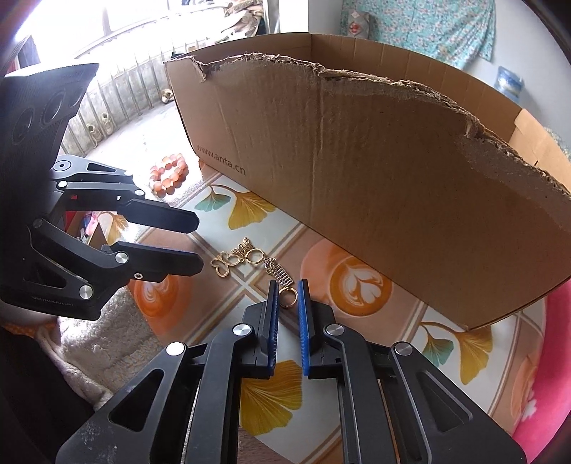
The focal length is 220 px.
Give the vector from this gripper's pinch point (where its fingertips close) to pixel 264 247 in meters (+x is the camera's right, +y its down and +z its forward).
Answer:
(-0.020, -0.028, 0.017)

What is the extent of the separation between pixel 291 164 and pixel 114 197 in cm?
12.0

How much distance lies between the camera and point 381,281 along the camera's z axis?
12.9 centimetres

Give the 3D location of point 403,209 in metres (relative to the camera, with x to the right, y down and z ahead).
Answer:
(0.048, -0.011, 0.086)

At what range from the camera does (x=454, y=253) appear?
79mm

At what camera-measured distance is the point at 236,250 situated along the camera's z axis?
14.5cm

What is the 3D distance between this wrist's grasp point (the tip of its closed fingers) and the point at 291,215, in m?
0.058

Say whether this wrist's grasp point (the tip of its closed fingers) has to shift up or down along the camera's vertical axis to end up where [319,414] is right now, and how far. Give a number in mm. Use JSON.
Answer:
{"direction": "down", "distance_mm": 58}

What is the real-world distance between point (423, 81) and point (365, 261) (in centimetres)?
22.8

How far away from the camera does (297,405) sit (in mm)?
90

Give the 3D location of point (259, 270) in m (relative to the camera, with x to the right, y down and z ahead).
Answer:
(-0.020, 0.023, 0.137)

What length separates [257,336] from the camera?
0.077m

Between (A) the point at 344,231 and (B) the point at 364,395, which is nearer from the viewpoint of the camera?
(B) the point at 364,395

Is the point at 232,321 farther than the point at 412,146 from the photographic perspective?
Yes

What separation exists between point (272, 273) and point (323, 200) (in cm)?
5.5

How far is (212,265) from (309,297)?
71 millimetres

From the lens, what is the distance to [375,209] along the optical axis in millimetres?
98

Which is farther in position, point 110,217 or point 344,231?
point 110,217

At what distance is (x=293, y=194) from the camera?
5.41 inches

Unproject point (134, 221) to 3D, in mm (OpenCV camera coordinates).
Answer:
(-108, -9, 122)

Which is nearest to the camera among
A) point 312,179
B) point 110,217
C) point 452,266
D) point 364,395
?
point 364,395

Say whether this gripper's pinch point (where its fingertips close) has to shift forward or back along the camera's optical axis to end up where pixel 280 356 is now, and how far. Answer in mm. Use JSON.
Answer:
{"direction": "back", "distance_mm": 23}

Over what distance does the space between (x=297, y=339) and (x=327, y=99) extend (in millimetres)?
117

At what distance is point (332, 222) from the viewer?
0.129 m

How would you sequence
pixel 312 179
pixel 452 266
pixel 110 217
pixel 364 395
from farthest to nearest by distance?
pixel 110 217
pixel 312 179
pixel 452 266
pixel 364 395

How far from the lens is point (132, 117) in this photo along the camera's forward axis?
1.590 metres

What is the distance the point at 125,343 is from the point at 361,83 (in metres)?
0.225
